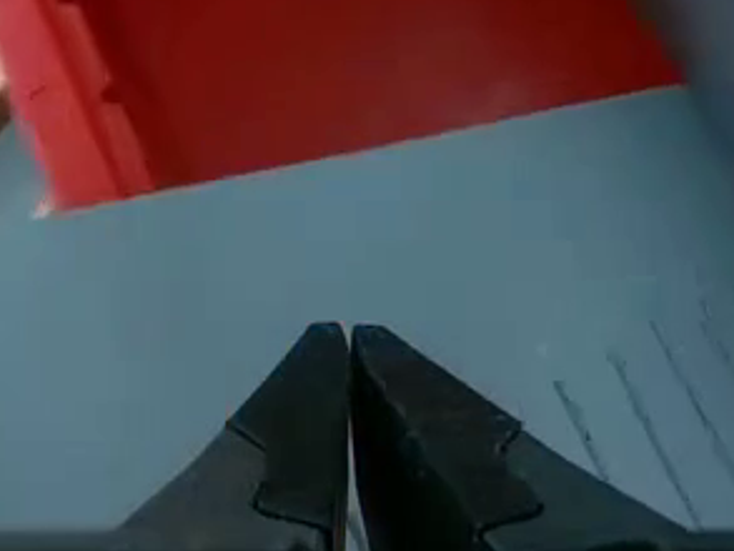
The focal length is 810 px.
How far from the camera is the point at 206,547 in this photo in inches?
1.39

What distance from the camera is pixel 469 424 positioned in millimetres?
78

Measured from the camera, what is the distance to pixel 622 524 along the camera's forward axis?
62mm

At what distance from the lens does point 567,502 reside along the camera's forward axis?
0.065 m

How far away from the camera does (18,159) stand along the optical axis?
16.63 inches

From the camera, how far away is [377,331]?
0.105 metres

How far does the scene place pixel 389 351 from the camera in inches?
3.81

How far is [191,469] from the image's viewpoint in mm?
66

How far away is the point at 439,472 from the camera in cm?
6.9
